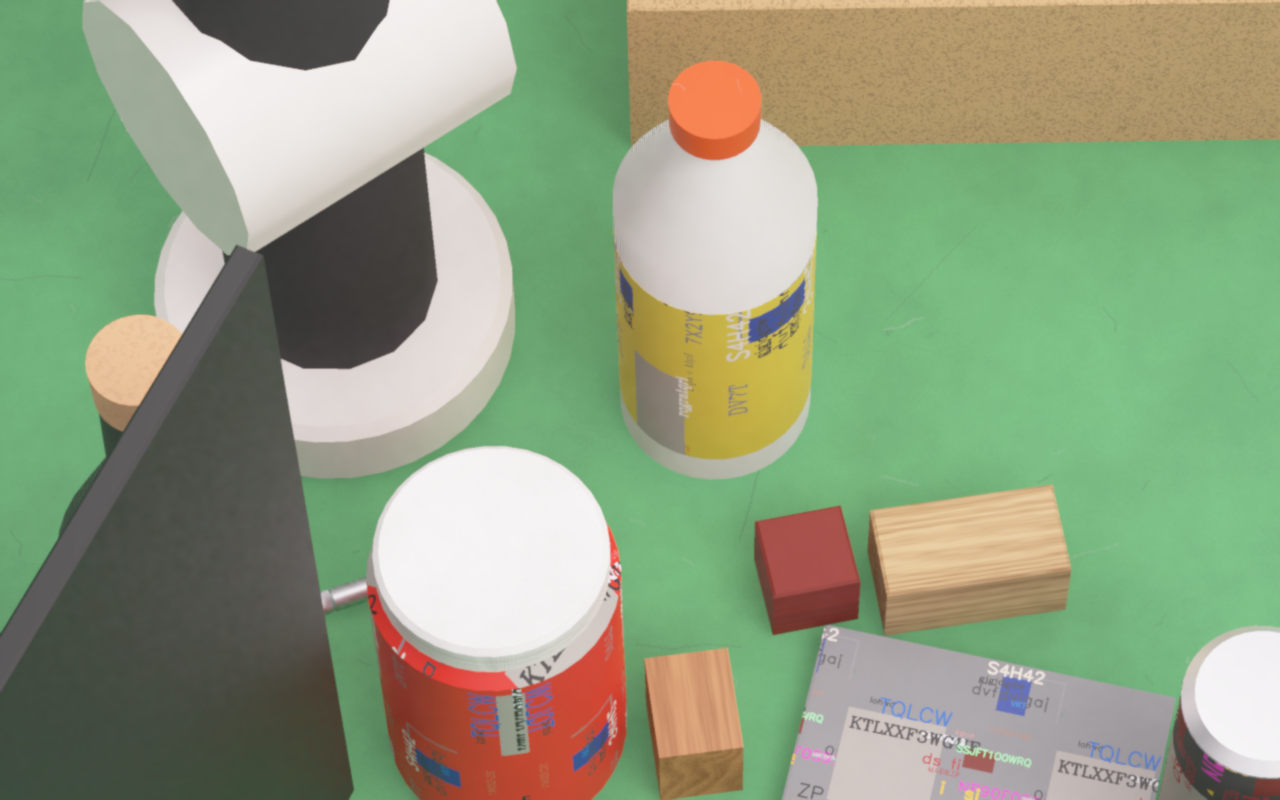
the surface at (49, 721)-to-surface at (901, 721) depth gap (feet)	1.3
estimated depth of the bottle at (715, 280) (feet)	4.9
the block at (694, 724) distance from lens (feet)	5.0
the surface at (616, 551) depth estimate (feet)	4.8
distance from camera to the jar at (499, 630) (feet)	4.7
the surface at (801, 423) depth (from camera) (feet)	5.3
